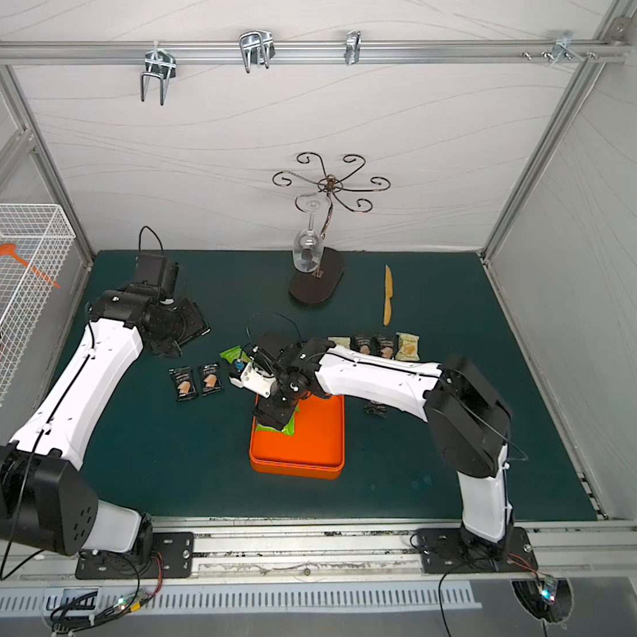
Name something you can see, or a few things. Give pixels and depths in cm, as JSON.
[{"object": "yellow wooden knife", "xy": [388, 285], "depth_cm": 116.5}, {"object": "black scrolled glass stand", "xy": [315, 288], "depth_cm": 115.5}]
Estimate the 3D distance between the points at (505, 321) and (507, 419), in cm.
64.0
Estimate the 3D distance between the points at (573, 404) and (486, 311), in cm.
28.4
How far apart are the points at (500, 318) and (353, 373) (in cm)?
70.5
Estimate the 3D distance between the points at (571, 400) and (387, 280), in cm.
50.5
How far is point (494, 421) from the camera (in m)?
0.52
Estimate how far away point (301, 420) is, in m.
0.92
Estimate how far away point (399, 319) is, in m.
1.09
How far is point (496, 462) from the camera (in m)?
0.51
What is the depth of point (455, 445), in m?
0.50
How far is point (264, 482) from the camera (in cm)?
81.7
